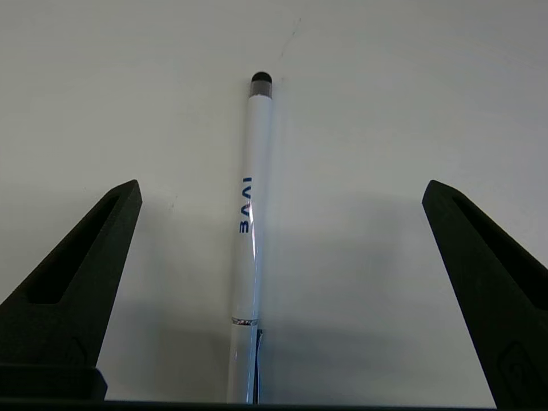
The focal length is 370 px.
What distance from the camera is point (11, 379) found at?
5.6 centimetres

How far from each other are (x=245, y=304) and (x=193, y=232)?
0.044 m

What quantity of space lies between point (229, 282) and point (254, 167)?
5.8cm

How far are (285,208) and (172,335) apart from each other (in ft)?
0.272

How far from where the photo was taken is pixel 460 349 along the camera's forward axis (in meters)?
0.180

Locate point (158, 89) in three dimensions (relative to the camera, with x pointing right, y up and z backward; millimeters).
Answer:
(-64, 64, -198)

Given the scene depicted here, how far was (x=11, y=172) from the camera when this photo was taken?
0.604 feet

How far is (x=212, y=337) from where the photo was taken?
17.3 centimetres

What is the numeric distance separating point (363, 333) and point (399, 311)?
0.82 inches

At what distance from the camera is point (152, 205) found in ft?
0.605

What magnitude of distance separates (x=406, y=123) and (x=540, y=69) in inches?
3.18

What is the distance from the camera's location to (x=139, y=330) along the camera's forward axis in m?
0.173

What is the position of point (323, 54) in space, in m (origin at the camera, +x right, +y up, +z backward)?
(0.027, 0.084, -0.207)

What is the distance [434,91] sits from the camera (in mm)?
207

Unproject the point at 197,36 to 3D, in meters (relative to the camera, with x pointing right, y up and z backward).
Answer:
(-0.044, 0.095, -0.205)

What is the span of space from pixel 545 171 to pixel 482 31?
0.280 feet

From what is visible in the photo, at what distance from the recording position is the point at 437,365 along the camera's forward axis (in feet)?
0.585

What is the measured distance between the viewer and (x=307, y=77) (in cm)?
20.4
